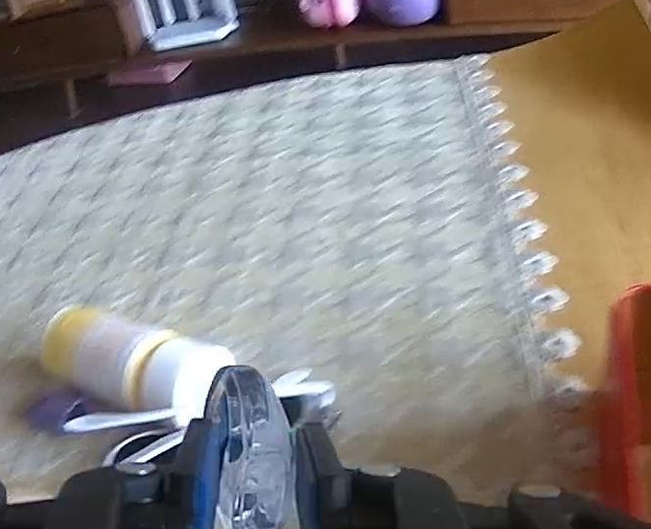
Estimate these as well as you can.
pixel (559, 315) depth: 39 centimetres
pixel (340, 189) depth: 53 centimetres
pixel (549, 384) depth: 35 centimetres
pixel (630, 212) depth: 45 centimetres
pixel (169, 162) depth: 62 centimetres
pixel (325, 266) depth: 46 centimetres
